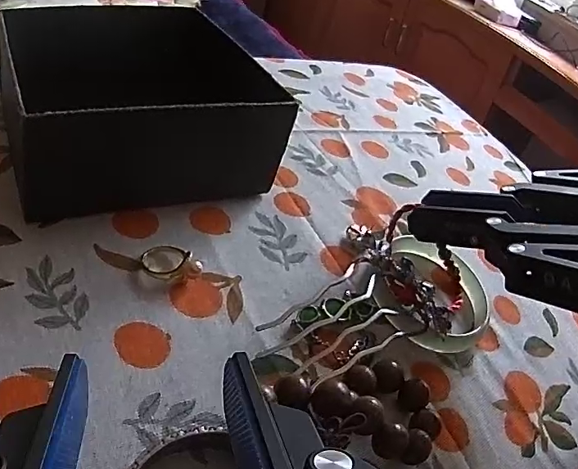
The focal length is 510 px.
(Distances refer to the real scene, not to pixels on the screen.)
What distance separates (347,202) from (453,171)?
0.418ft

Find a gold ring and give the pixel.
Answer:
[164, 261]

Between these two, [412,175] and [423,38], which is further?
[423,38]

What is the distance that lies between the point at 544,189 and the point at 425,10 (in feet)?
4.46

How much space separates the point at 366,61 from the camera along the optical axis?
1627 mm

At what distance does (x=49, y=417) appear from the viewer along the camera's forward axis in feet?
0.27

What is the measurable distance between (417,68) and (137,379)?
1.50 m

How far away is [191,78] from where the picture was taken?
1.020 feet

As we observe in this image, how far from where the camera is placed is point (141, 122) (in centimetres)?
19.3

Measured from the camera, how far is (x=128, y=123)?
0.19 m

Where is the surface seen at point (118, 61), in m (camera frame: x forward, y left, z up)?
(0.292, 0.103, 0.110)

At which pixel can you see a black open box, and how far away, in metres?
(142, 112), 0.190 metres

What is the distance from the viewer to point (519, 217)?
240 mm

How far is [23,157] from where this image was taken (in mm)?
177

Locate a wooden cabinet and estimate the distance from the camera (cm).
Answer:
[395,9], 147.6 cm

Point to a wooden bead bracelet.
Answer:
(363, 407)

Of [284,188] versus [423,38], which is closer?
[284,188]

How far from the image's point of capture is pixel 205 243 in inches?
8.96

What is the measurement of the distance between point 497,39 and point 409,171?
113.9cm

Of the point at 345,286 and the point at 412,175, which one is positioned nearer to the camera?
the point at 345,286

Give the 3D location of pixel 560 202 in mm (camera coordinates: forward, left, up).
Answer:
(235, -144, 16)
